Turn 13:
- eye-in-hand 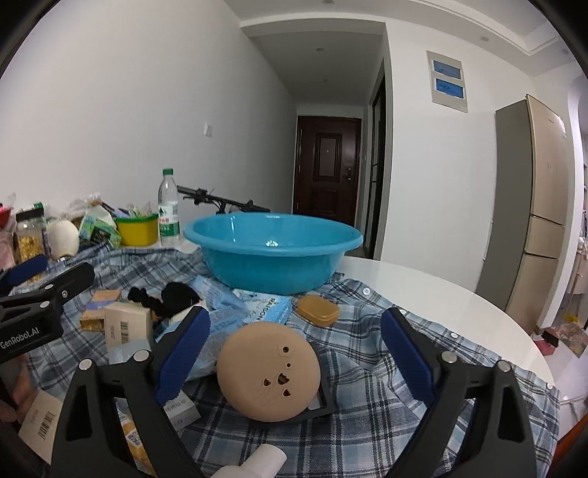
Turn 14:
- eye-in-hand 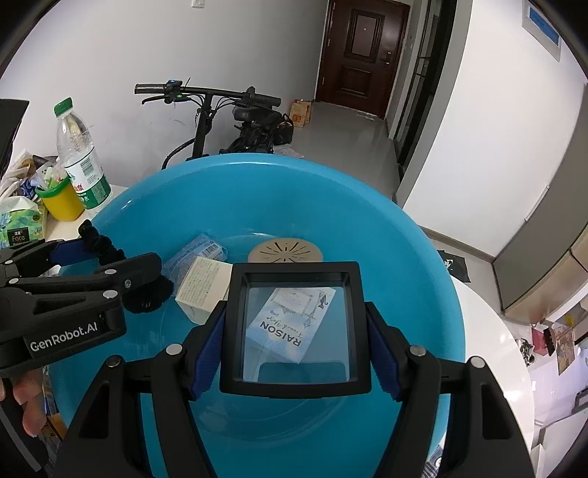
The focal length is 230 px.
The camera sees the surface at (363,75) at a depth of 271 cm.
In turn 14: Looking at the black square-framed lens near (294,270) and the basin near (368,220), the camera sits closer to the black square-framed lens.
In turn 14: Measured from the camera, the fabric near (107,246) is 14 cm away.
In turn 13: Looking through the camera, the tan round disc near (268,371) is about 15 cm away.
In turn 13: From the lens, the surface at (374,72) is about 197 cm away.
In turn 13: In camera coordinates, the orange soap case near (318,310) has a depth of 31 cm.
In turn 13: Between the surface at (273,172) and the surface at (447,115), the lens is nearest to the surface at (447,115).
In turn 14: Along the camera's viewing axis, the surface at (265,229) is 28 cm out.
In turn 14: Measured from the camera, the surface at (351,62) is 259 cm away.
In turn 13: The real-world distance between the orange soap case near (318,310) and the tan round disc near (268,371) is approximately 17 cm.
